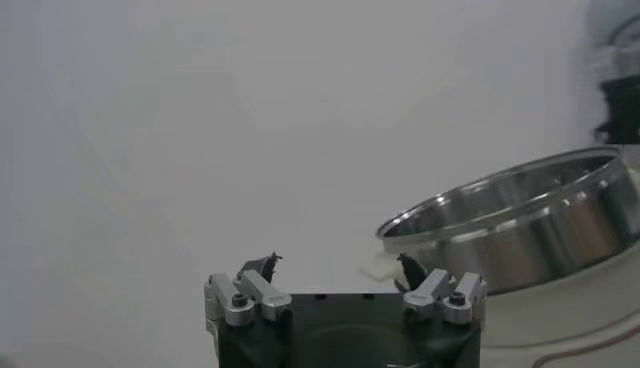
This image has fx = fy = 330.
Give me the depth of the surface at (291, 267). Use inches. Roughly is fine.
27 inches
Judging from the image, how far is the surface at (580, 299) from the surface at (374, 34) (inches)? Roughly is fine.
25 inches
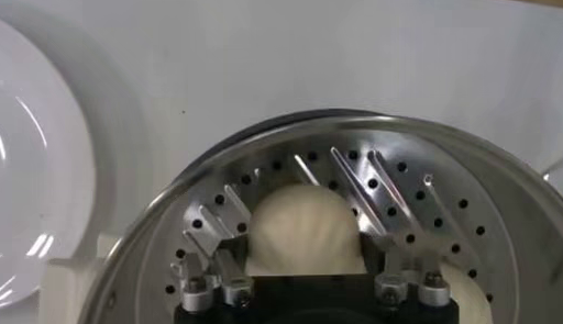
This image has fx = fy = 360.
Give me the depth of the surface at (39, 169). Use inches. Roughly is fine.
15 inches
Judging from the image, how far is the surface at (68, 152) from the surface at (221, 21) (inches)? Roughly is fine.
8 inches
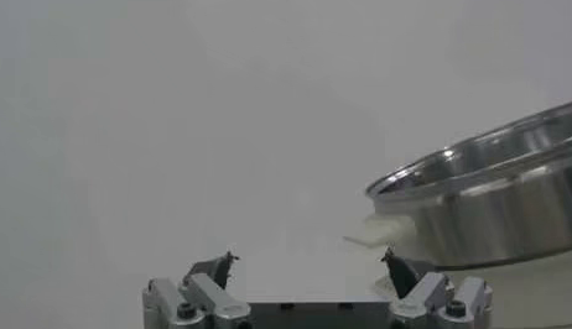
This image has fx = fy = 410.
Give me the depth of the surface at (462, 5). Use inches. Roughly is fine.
29 inches
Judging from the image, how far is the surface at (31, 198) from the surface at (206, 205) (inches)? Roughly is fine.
10 inches
